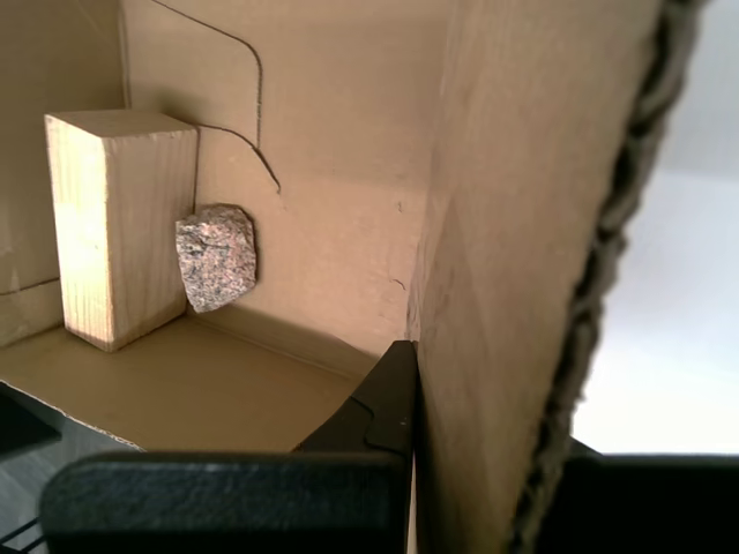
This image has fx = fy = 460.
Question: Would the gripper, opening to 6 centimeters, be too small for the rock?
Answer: no

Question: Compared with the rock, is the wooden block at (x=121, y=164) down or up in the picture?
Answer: up

